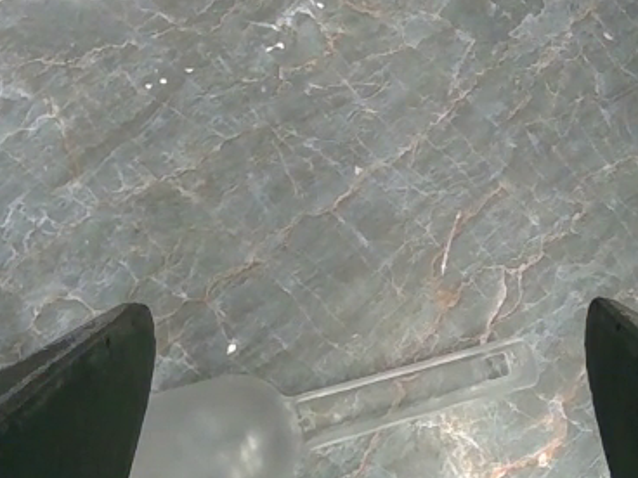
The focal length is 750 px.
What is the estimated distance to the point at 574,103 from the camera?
1.311 ft

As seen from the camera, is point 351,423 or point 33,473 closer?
point 33,473

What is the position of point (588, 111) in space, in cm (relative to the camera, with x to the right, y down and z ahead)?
(14.8, -7.0, 40.0)

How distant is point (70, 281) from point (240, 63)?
132 mm

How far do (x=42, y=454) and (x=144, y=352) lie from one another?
4.6 cm

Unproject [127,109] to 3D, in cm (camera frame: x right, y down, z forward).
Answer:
(-9.0, -6.1, 36.2)

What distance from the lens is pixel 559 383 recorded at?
37.1cm

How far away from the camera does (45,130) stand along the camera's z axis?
0.354m

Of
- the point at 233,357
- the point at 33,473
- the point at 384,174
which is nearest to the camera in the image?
the point at 33,473

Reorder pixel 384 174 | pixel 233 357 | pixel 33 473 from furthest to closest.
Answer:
pixel 384 174 → pixel 233 357 → pixel 33 473

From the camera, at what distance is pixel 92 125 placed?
0.358 meters

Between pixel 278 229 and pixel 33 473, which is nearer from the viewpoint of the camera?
pixel 33 473

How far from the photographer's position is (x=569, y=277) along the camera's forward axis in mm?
381

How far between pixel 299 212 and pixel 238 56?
0.084 metres

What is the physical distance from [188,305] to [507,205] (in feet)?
0.549

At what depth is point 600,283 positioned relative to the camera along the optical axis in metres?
0.383

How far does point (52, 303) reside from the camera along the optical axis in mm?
342

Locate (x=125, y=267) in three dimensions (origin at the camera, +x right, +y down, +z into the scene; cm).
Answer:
(-8.7, 1.3, 34.9)

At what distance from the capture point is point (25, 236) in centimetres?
34.5

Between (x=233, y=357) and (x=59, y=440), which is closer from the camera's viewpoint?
(x=59, y=440)

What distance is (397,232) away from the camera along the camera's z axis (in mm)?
372

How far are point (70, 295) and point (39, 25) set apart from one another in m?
0.130

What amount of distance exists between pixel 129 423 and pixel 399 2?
0.310 meters
